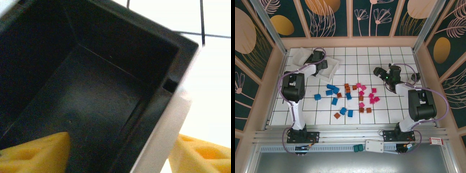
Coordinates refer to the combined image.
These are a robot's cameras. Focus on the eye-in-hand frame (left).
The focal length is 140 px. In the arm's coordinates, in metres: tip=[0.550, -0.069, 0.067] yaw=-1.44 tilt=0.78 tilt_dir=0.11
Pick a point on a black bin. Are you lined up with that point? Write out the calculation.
Black bin: pixel (90, 93)
Spot straight below the gripper: (115, 137)
Offset right in the picture ~ -0.027 m
Offset up in the picture ~ 0.044 m
Picture right, in the arm's axes = (cos(yaw), sin(yaw)) = (cos(-1.44), sin(-1.44)) = (0.130, -0.991)
Picture up, in the arm's axes = (-sin(yaw), cos(yaw)) = (0.991, 0.130)
Move = offset right * picture right + offset up * picture up = -0.027 * (0.130, -0.991) + 0.044 * (0.991, 0.130) = (0.040, 0.032) m
Target = tip + move = (0.550, -0.069) + (0.040, 0.032) = (0.590, -0.037) m
Distance to move = sqrt(0.040**2 + 0.032**2) = 0.051 m
Lined up (within 0.02 m)? 0.051 >= 0.02, so no
